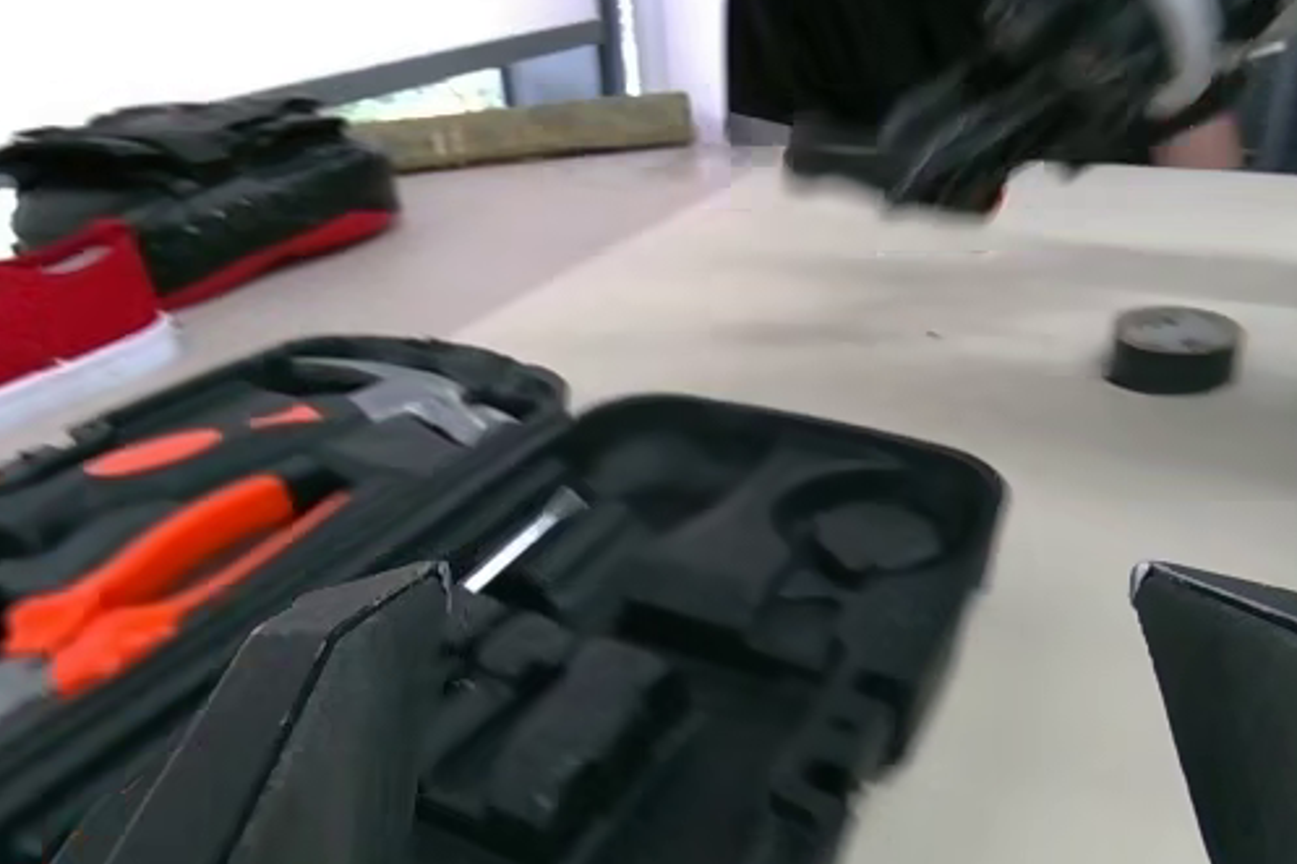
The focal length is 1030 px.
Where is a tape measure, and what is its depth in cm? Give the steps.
Position in the image: (1170, 348)
Opposite edges: (1112, 345), (1237, 357)
Size in pixels = √((1237 - 1112)² + (357 - 345)²) = 126 px
Real size ≈ 4.6 cm
Depth = focal length · real size / size in pixels = 1030 · 4.6 / 126 = 37.6 cm
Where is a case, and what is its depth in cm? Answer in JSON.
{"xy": [614, 750], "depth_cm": 20.5}
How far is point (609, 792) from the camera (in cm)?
20.3
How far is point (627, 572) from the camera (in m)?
0.254
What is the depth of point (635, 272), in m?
0.518
